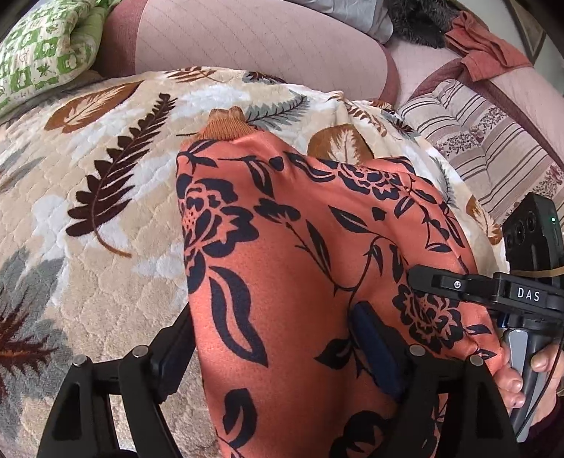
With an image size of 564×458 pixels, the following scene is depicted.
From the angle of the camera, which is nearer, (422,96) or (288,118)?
(288,118)

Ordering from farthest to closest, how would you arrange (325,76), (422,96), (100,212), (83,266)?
1. (422,96)
2. (325,76)
3. (100,212)
4. (83,266)

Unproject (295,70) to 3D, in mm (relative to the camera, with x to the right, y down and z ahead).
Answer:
(32, -358, 424)

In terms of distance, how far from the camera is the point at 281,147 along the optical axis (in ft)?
0.514

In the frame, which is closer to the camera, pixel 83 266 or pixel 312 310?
pixel 312 310

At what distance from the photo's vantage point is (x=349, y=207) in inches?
5.94

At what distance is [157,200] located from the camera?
0.156 meters

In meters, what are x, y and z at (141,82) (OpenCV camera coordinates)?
(-0.218, -0.237, 0.257)

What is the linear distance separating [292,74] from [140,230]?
0.470 m

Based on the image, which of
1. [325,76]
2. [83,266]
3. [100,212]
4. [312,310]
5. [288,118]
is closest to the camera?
[312,310]

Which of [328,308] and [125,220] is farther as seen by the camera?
[125,220]

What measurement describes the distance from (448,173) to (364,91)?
31.1cm

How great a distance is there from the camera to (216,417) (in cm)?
6.1

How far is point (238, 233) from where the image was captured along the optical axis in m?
0.094

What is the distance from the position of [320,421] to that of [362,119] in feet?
1.454

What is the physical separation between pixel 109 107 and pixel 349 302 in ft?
1.103

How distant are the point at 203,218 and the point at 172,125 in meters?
0.177

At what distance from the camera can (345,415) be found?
0.064 m

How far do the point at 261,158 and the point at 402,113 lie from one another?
0.659 meters

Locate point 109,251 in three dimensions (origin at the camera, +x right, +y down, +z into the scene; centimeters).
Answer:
(-11.4, 1.3, 12.0)

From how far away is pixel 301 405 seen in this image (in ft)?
0.193

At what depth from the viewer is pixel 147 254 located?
5.12 inches

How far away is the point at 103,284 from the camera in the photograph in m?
0.107
